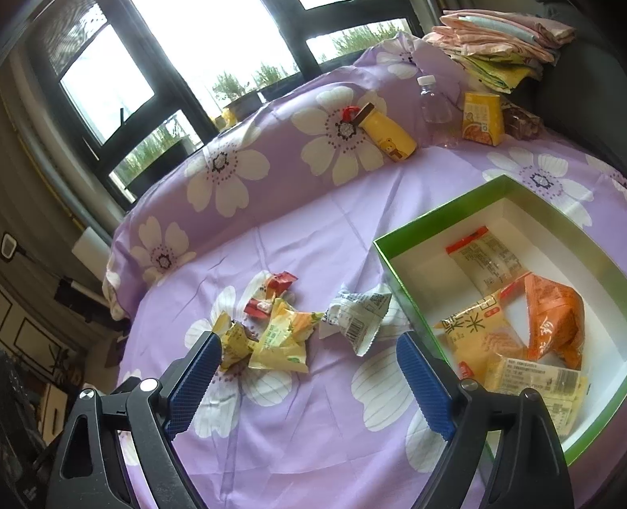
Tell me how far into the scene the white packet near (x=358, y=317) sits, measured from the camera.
9.3 in, roughly.
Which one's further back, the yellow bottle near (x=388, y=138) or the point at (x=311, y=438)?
My answer is the yellow bottle near (x=388, y=138).
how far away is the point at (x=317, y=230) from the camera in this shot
That's 16.8 in.
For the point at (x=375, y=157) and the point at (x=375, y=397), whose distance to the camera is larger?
That's the point at (x=375, y=157).
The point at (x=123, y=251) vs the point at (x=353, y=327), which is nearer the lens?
The point at (x=353, y=327) is nearer the lens.
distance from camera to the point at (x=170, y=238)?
I'd estimate 23.2 in.
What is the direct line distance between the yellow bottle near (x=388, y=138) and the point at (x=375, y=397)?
roughly 18.3 in
